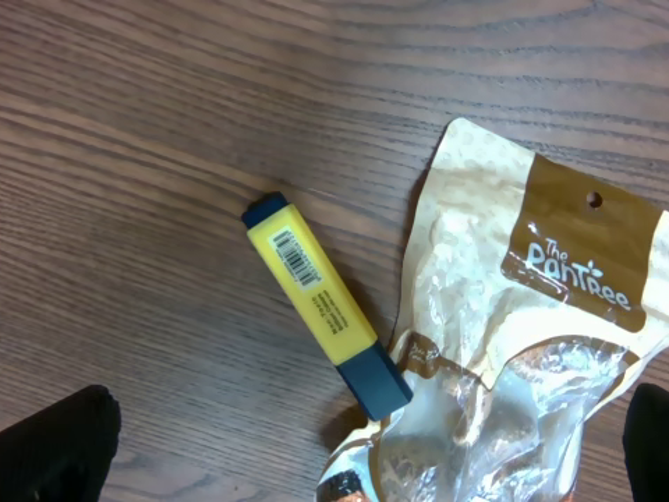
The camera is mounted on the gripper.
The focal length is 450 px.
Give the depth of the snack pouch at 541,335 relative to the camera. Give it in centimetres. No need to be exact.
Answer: 20 centimetres
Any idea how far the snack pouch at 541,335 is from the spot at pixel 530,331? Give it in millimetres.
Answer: 6 millimetres
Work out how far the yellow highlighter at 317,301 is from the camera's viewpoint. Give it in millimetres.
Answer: 207 millimetres
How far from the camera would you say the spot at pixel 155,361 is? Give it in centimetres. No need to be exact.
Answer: 24 centimetres
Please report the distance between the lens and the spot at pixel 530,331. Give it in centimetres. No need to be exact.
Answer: 20 centimetres
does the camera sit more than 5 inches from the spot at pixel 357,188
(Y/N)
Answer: Y
